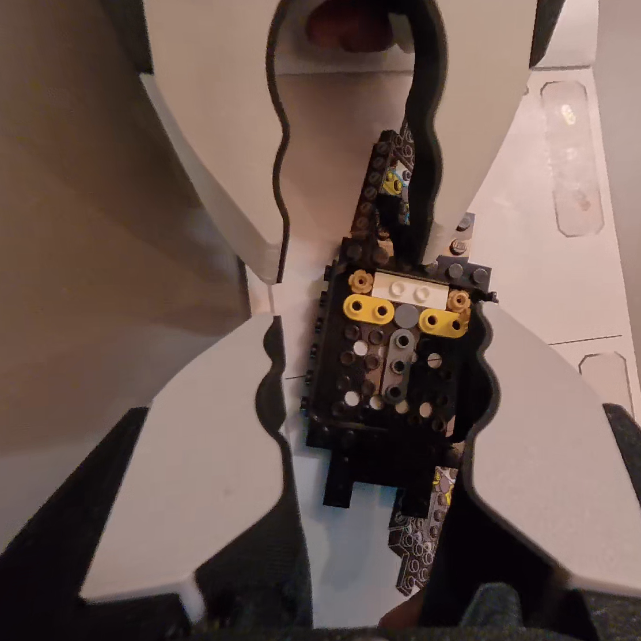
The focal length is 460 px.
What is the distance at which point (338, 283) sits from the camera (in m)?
0.146

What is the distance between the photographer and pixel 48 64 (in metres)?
0.163

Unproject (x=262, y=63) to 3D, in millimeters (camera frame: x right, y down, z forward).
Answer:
(-10, -49, 95)

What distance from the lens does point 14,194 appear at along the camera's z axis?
0.159 metres

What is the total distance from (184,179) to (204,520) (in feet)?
0.386

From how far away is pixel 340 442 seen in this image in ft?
0.452

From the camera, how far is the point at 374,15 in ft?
0.428

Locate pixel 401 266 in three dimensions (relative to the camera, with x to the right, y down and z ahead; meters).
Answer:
(0.027, -0.017, 0.145)

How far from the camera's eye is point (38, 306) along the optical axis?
0.155 metres

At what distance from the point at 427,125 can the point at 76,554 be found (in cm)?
10.5

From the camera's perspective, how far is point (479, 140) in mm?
110

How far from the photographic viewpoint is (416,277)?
14.5 centimetres

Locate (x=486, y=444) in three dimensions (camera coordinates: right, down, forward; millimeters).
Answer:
(30, 22, 77)

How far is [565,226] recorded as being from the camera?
15.4 cm
